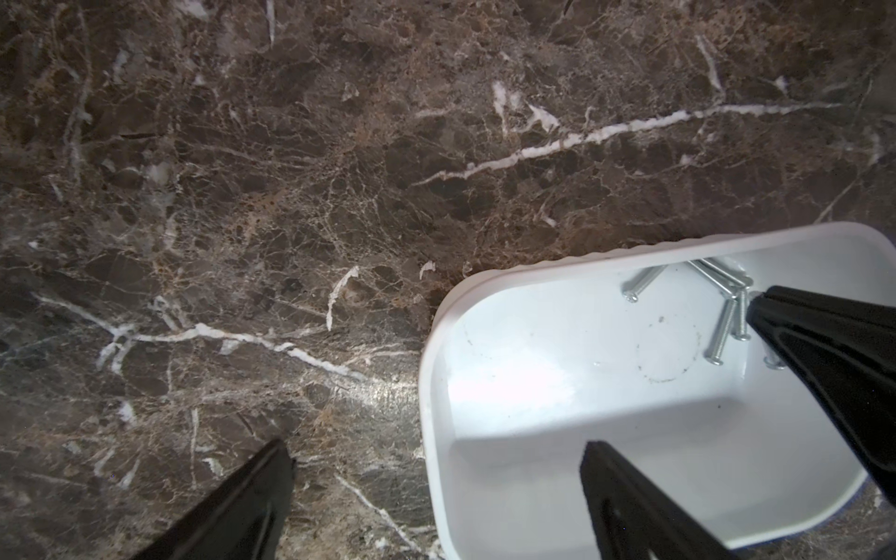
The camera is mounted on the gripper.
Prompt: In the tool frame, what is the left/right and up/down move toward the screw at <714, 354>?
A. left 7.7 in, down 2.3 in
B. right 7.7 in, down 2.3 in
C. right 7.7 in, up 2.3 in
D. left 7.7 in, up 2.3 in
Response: B.

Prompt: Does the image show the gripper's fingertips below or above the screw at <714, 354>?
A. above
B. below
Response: B.

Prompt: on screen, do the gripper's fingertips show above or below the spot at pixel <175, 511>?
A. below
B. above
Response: B.

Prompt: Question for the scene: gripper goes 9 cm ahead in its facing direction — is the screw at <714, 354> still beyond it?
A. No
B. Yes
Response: B.

